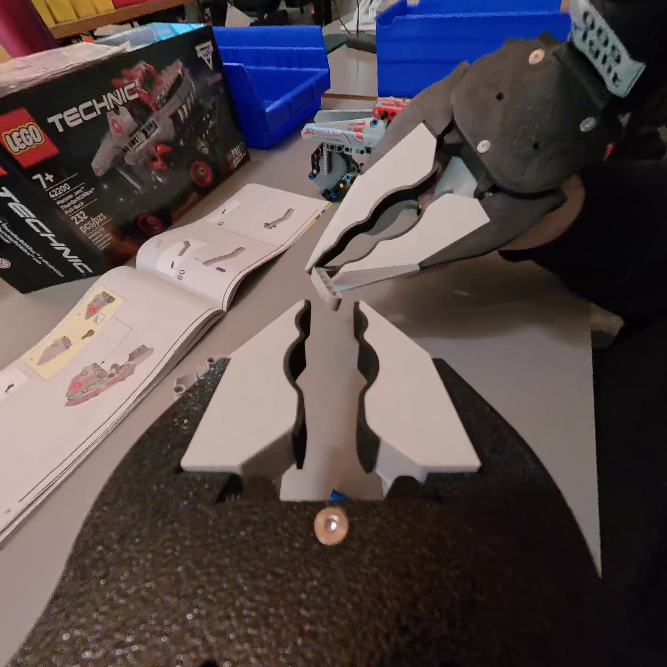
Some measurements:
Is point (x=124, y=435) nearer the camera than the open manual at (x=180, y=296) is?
yes
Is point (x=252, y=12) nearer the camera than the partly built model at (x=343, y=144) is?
no
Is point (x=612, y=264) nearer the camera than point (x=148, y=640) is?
no
